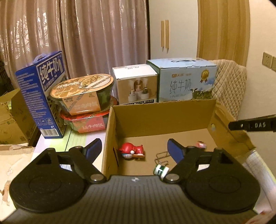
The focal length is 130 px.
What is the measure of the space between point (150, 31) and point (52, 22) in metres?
1.027

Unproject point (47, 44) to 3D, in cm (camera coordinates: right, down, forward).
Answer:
(-92.7, -68.5, 99.8)

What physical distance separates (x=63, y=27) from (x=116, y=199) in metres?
1.373

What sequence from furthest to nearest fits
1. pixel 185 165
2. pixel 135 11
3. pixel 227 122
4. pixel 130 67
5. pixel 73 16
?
pixel 135 11
pixel 73 16
pixel 130 67
pixel 227 122
pixel 185 165

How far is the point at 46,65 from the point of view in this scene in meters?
0.319

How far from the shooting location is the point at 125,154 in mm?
331

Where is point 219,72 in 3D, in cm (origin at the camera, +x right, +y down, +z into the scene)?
(46.4, -20.0, 57.1)

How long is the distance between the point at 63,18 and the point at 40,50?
439 mm

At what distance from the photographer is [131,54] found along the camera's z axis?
1.282m

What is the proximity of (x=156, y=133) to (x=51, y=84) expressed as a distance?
396 millimetres

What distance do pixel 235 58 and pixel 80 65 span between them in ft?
4.499

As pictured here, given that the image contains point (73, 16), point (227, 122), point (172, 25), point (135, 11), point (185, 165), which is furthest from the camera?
point (135, 11)

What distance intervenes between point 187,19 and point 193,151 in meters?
0.731

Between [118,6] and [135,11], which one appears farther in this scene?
[135,11]

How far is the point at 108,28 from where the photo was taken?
107.7cm

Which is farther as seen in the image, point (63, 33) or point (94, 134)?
point (63, 33)

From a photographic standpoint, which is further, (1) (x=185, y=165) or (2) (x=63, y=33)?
(2) (x=63, y=33)

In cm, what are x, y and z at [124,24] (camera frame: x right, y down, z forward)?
(-10.1, -83.2, 106.4)

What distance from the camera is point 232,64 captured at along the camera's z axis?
1.842 ft

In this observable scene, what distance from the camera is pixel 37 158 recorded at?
67 mm

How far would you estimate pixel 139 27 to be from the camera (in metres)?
1.142

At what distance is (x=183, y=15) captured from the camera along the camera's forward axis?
0.552 m

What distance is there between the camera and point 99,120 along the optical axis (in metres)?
0.405
